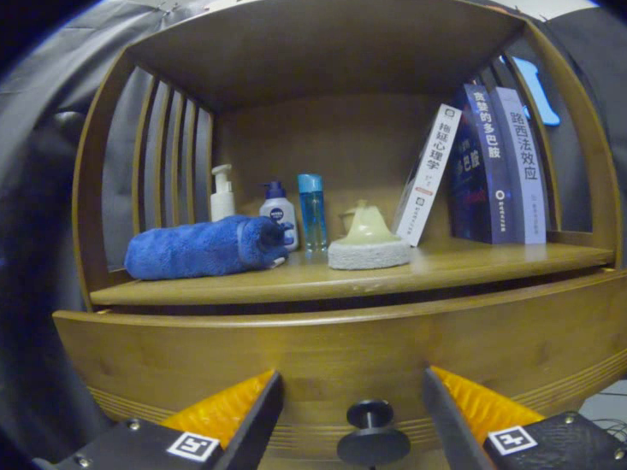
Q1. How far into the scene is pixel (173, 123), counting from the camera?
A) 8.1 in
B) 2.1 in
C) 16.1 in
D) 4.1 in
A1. C)

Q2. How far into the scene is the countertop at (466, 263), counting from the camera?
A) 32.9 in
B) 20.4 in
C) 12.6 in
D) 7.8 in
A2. D)

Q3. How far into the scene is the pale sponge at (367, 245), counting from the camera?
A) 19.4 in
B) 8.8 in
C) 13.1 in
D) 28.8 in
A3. B)

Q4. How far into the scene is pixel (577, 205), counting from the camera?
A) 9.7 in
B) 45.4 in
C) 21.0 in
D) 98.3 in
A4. C)

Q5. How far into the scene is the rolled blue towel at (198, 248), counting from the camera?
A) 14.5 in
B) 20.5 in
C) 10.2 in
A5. C)

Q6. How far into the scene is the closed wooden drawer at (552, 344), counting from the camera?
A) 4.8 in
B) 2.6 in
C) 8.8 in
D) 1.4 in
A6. A)

